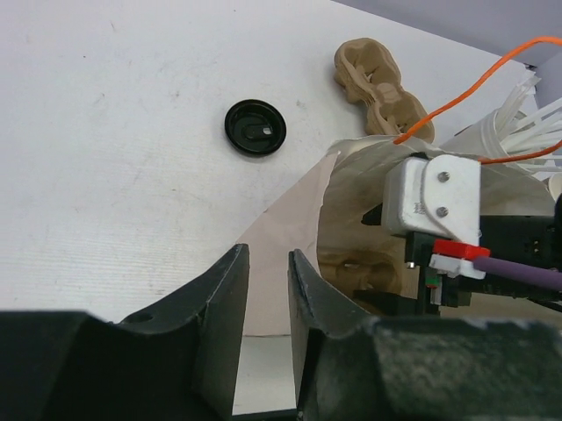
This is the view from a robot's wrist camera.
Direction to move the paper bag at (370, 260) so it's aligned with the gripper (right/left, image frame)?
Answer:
left
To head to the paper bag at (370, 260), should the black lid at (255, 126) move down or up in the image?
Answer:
down
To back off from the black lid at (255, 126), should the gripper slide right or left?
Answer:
right
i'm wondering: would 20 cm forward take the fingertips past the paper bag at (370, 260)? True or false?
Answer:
true
